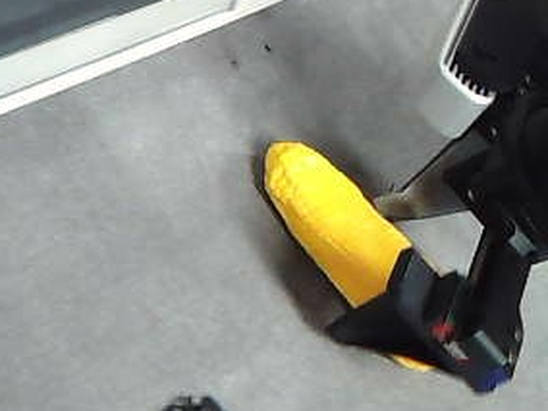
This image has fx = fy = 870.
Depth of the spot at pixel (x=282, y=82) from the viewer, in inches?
18.9 in
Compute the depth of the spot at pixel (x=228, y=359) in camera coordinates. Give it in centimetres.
40.1 cm
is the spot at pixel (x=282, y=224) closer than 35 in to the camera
yes
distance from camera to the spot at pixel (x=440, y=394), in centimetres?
44.3 cm
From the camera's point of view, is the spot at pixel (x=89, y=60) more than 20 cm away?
yes
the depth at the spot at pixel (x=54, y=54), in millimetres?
363 mm
